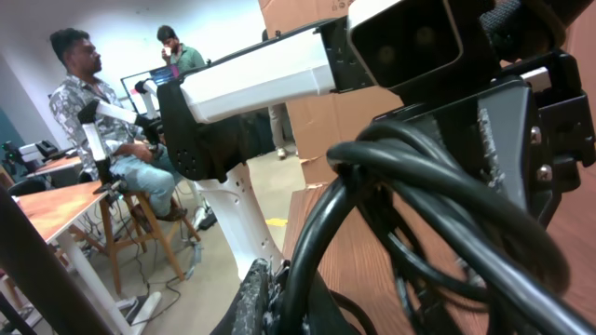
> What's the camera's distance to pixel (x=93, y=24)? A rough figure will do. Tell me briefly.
The camera sees pixel (x=93, y=24) at a depth of 362 centimeters.
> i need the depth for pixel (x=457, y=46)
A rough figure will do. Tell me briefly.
Looking through the camera, pixel (x=457, y=46) is about 14 centimeters away.
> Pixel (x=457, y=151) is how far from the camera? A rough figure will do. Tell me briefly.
Relative to the camera, pixel (x=457, y=151) sits at a depth of 14 centimeters.
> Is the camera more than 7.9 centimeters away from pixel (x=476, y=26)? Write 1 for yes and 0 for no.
1
